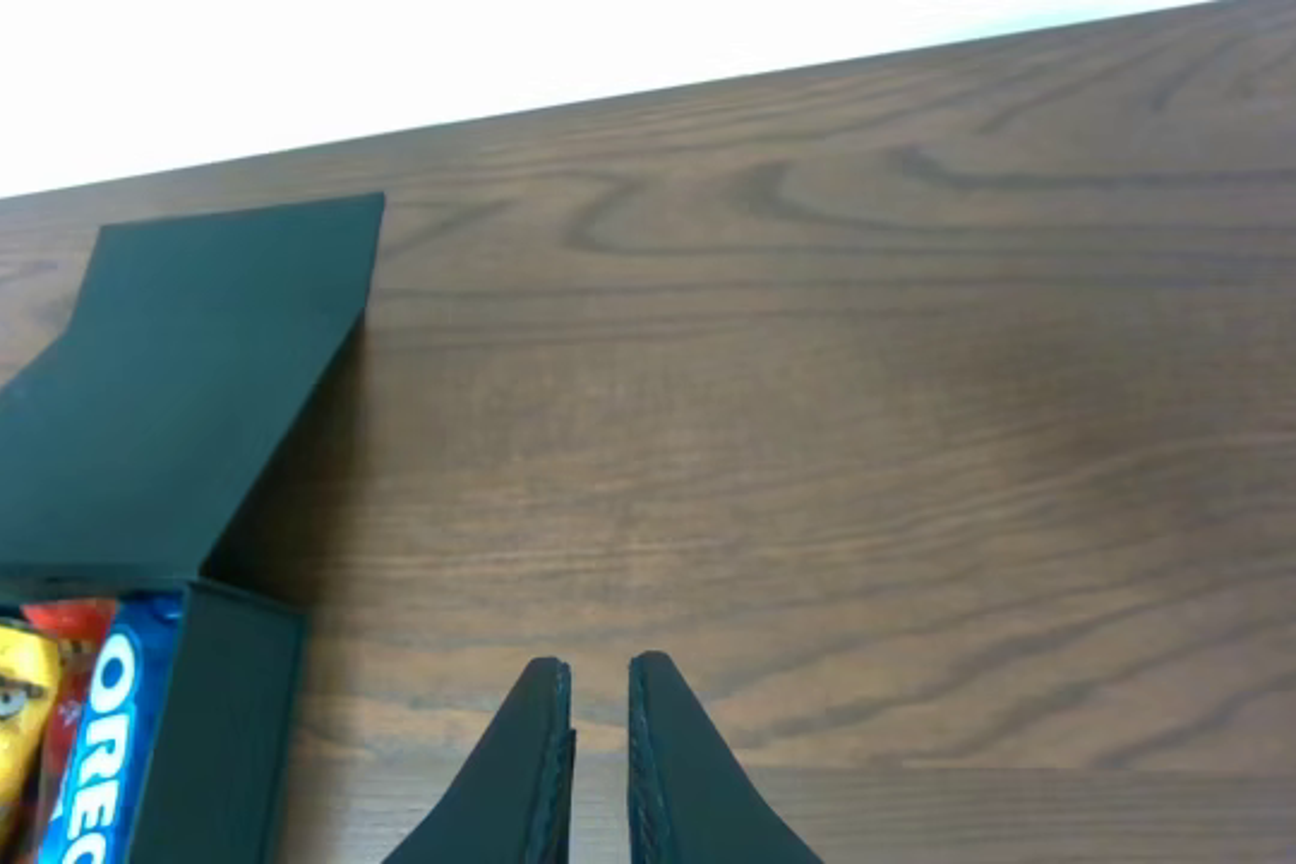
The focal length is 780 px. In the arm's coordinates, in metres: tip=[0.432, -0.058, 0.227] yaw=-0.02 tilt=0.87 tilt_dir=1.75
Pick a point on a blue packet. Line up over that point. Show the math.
Blue packet: pixel (92, 817)
Spot straight below the gripper: (724, 758)
Gap right in the image ≈ -0.218 m
Gap up in the image ≈ -0.023 m
Image right, in the arm's axes = (cos(yaw), sin(yaw)) = (cos(-0.02), sin(-0.02)) = (1.000, -0.020)
Image up, in the arm's axes = (-sin(yaw), cos(yaw)) = (0.020, 1.000)
Move = gap right × image right + gap up × image up = -0.218 × (1.000, -0.020) + (-0.023) × (0.020, 1.000) = (-0.218, -0.019) m
New position = tip + move = (0.432, -0.058) + (-0.218, -0.019) = (0.214, -0.077) m
Distance to move = √((-0.218)² + (-0.019)²) = 0.219 m
Lined up before the move (within 0.02 m)? 0.219 ≥ 0.02, so no
